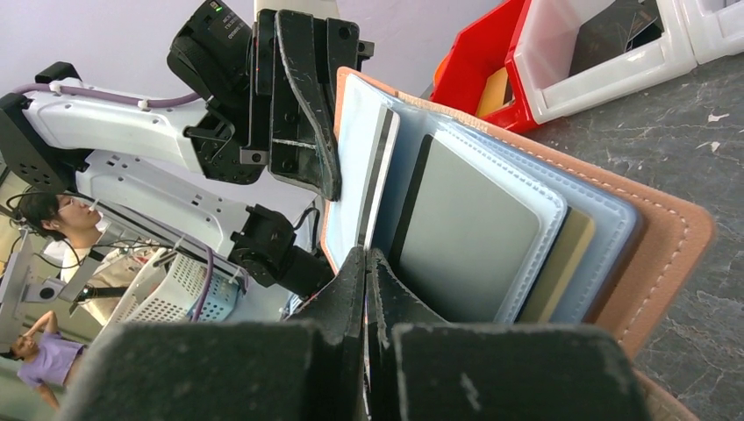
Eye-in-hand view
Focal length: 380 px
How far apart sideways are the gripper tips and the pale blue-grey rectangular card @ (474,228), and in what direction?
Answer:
right by 0.030 m
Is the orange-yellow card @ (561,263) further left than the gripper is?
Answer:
no
